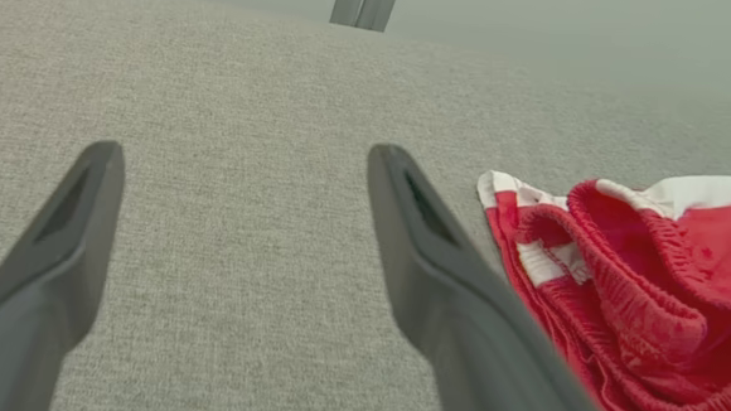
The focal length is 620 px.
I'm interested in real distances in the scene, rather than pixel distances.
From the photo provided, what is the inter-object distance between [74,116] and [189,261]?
0.337ft

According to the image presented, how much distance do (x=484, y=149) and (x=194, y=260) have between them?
0.190m

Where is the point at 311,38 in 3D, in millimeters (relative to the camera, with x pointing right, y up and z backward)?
(-36, 119, -428)

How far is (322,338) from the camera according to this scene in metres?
0.232

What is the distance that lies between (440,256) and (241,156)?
8.62 inches

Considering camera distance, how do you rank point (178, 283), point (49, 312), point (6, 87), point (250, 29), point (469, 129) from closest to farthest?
point (49, 312) → point (178, 283) → point (6, 87) → point (469, 129) → point (250, 29)

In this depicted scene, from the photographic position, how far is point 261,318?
0.752 feet

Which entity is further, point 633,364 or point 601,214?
point 601,214

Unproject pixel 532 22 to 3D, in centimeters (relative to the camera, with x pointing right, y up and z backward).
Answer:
(21.3, 23.9, -82.9)

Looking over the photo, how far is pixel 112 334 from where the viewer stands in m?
0.203

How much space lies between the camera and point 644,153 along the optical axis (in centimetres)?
42.1

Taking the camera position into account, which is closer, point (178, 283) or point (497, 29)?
point (178, 283)

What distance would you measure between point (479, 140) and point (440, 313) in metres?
0.296

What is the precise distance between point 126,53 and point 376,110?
15.0cm

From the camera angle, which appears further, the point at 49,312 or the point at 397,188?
the point at 397,188

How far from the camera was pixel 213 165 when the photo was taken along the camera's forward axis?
280 millimetres

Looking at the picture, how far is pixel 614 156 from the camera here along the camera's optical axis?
15.92 inches

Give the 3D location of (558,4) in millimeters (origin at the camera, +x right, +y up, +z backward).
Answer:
(243, 257, -819)

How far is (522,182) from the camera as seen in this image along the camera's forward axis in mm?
329

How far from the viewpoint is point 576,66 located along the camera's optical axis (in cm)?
88.3

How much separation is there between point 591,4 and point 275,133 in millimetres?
648

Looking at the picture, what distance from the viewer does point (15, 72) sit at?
285mm

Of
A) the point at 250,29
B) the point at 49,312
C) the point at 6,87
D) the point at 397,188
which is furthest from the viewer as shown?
the point at 250,29
